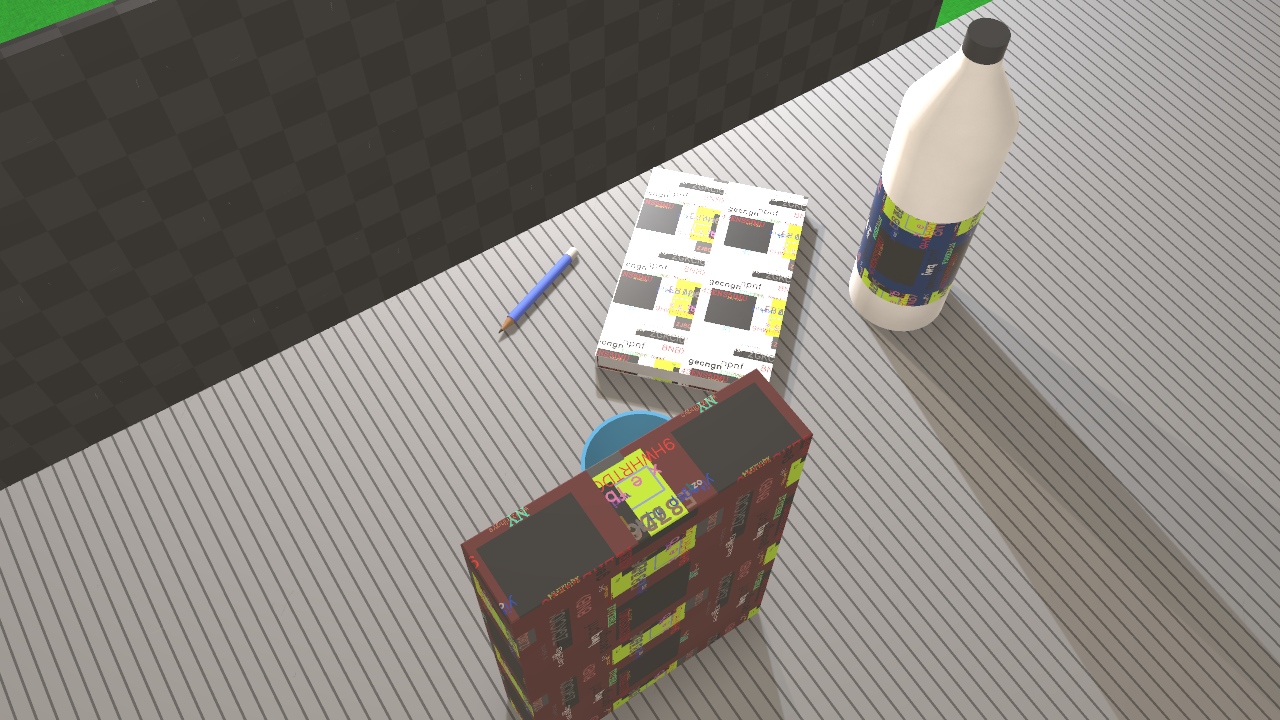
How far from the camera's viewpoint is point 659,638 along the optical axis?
30.08 inches

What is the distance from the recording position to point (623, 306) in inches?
39.74

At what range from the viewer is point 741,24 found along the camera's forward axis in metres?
1.538

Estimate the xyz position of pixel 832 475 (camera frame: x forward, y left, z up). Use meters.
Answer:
(0.946, -0.162, -0.097)

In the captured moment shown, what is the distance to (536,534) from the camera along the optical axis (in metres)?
0.597

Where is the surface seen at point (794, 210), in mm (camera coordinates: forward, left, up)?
(1071, -147, 142)

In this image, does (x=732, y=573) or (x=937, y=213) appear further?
(x=937, y=213)

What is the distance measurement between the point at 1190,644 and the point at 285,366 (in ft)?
2.560

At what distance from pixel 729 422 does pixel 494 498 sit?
1.151 feet

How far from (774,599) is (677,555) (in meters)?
0.264

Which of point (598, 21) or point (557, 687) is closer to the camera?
point (557, 687)

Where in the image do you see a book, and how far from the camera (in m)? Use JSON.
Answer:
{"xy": [702, 282], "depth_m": 1.025}

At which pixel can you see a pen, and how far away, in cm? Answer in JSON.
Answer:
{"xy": [540, 288], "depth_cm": 103.3}

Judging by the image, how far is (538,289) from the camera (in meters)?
1.032

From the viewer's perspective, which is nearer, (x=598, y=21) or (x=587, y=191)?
(x=598, y=21)

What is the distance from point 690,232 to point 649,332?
0.119 m

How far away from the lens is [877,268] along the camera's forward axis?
97.2cm

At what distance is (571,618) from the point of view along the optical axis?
62.1 centimetres

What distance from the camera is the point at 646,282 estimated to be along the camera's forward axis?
1024 millimetres
